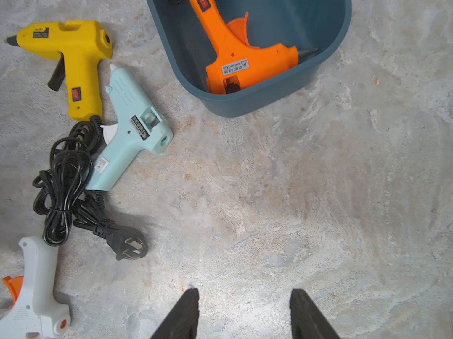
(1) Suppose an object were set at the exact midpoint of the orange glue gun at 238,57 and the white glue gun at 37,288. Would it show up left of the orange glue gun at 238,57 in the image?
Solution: yes
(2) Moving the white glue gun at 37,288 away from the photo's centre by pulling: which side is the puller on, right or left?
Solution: left
